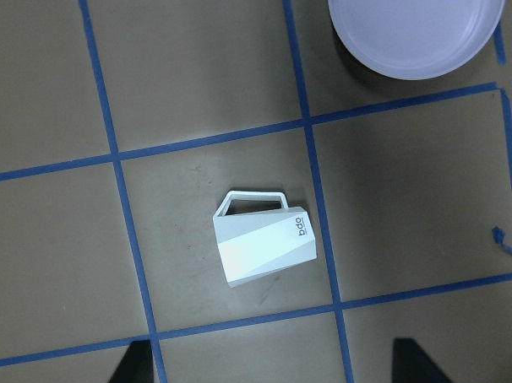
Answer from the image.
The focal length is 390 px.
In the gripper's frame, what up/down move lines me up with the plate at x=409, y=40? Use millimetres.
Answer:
219 up
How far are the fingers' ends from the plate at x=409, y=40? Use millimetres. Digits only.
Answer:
433
